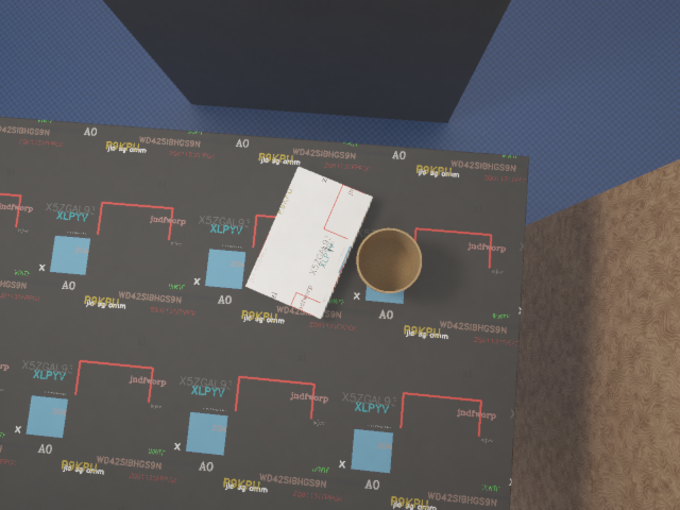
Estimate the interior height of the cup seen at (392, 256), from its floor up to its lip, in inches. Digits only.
3.0
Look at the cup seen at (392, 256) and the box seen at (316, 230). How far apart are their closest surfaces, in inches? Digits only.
0.5
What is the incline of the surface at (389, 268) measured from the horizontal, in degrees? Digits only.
0
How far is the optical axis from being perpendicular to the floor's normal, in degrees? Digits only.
84
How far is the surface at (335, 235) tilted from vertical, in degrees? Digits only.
90
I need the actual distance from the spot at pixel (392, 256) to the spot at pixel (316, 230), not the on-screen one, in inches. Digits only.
4.5
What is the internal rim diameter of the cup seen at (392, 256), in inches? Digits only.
3.1
